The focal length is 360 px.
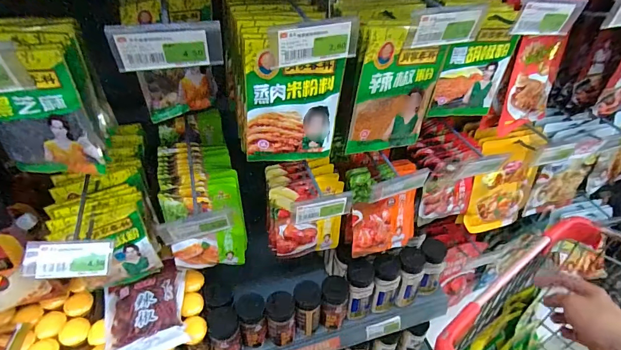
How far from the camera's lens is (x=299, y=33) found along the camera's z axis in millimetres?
375

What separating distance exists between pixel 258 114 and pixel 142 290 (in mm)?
408

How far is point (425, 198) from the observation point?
2.396 ft

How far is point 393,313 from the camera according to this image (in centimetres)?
79.5

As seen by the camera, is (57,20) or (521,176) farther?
(521,176)

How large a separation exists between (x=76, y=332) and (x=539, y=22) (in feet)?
2.878

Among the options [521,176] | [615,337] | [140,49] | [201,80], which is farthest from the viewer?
[521,176]

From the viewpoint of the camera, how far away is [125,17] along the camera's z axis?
0.496 meters

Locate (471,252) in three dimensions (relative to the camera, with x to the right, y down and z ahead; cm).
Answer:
(40.2, 19.4, 90.8)

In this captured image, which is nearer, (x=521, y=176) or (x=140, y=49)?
(x=140, y=49)

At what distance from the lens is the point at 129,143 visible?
0.671 metres

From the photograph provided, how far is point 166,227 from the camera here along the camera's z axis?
1.607ft

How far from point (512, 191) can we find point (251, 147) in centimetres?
59.1

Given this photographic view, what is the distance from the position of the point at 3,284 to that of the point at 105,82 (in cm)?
36.3

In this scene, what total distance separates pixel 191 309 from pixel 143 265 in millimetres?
121

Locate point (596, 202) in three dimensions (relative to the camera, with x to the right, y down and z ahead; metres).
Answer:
(0.812, 0.078, 1.030)

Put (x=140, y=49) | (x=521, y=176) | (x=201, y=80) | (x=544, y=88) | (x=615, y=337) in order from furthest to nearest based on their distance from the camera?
(x=521, y=176) > (x=544, y=88) > (x=201, y=80) > (x=615, y=337) > (x=140, y=49)

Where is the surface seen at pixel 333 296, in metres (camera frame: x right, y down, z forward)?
(0.044, 0.235, 0.705)

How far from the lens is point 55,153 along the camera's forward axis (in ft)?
1.525

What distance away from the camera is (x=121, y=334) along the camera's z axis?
0.607 metres

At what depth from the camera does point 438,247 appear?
0.764m

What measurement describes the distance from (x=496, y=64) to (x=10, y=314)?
0.943 meters

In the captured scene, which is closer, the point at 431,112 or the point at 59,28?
the point at 59,28
